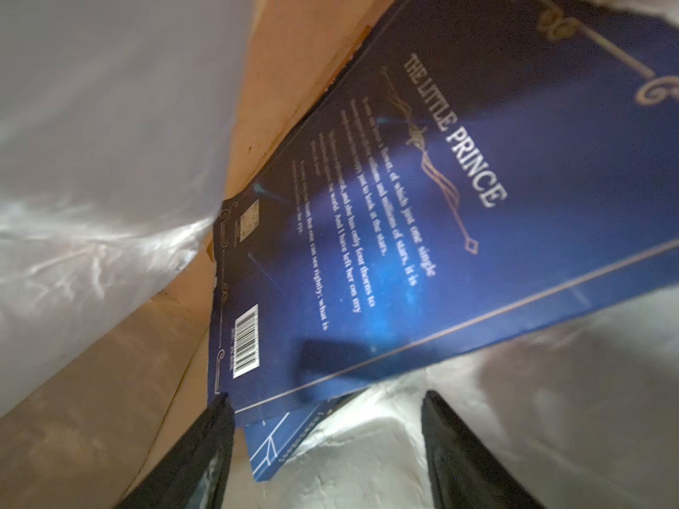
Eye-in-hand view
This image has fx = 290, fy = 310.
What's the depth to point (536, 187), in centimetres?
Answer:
7.8 cm
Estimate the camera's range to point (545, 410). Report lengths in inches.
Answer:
3.8 in
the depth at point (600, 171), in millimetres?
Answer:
69 mm
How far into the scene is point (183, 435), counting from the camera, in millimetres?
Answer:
73 mm
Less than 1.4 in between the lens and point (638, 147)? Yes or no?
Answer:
no
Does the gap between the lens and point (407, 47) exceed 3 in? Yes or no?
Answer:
yes
